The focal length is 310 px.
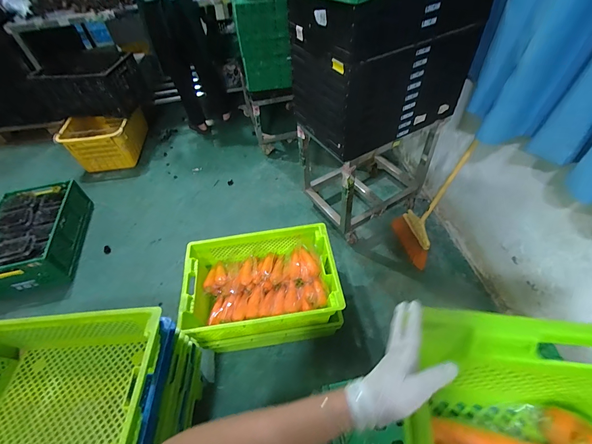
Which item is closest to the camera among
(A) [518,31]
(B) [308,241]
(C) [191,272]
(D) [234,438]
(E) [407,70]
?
(D) [234,438]

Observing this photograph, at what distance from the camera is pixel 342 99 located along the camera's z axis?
3.523 ft

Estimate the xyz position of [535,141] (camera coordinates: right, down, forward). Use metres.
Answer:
(0.724, -0.244, 0.933)

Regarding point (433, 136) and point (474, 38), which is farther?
point (433, 136)

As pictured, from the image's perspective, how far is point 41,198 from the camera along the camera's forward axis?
191.7 centimetres

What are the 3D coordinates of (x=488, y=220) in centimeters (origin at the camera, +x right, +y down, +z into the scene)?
(86.3, -0.6, 137.9)

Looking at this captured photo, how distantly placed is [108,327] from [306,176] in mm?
1172

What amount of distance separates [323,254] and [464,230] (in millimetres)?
774

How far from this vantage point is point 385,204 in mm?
1657

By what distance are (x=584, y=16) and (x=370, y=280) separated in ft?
3.66

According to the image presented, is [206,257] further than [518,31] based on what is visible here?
Yes

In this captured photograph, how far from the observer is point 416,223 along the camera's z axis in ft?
4.97

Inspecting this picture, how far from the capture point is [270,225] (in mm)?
1824

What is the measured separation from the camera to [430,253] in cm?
156.1

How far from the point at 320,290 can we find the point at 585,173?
859mm

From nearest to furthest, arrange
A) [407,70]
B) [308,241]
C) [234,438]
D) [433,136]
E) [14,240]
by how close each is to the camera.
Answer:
[234,438]
[407,70]
[308,241]
[433,136]
[14,240]

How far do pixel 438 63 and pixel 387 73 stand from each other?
0.26 m

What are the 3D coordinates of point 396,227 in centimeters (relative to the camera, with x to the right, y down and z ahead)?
(52.5, 2.8, 161.3)

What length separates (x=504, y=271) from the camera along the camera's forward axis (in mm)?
1288

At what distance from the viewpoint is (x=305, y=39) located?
1174 mm

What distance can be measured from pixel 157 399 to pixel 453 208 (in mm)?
1516

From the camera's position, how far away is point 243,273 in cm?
130.2
